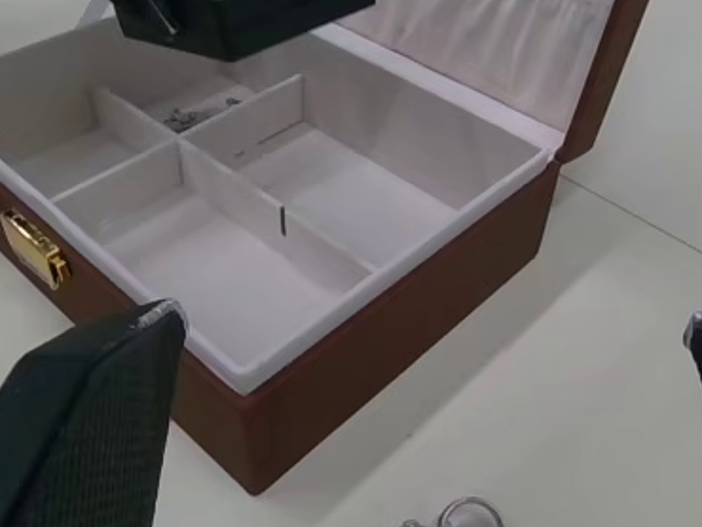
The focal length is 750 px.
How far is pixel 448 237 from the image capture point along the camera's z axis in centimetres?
26.3

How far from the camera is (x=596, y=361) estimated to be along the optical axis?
29.8 centimetres

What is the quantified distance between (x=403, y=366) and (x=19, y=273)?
0.172m

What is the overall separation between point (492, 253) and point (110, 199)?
0.549 feet

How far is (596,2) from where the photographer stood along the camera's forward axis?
286 mm

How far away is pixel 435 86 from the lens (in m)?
0.334

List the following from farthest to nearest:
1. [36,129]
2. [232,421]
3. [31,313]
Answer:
[36,129], [31,313], [232,421]

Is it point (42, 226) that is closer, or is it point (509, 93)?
point (42, 226)

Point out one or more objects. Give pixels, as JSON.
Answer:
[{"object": "small chain", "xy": [184, 116]}]

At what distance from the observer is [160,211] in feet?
1.128

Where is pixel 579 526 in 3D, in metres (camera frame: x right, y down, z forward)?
(0.077, 0.088, 0.244)

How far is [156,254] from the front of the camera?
1.063 feet

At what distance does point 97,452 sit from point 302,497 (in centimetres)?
18.8

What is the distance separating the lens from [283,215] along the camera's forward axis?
309 mm

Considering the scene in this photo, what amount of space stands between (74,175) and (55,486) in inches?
12.89

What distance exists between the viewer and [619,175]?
38.7 centimetres

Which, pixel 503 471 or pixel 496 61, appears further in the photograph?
pixel 496 61

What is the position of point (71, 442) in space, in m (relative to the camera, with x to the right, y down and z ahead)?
(-0.025, 0.016, 0.068)
